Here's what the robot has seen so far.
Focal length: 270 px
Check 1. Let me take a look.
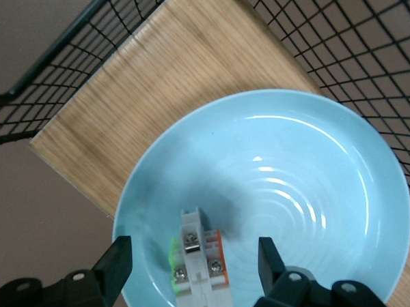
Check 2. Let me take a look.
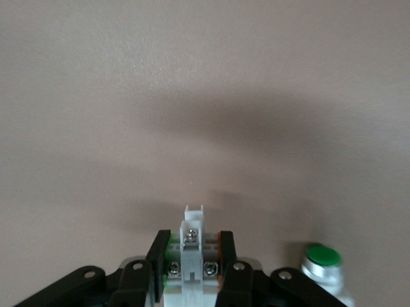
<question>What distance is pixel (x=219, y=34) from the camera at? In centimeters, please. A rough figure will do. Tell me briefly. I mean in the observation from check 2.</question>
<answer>Depth: 18 cm.</answer>
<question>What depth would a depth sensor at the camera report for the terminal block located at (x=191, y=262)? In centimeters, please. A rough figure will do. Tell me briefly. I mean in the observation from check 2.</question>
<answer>Roughly 14 cm from the viewpoint.</answer>
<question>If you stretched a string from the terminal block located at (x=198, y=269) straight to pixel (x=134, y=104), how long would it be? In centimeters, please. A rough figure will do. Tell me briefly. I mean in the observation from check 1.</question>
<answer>About 10 cm.</answer>
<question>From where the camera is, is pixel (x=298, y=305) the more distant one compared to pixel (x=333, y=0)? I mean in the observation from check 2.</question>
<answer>no</answer>
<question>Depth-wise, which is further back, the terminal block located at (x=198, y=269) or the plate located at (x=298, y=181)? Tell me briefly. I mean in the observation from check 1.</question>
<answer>The plate is more distant.</answer>
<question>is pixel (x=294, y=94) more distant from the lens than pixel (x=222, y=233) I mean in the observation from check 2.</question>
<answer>yes</answer>
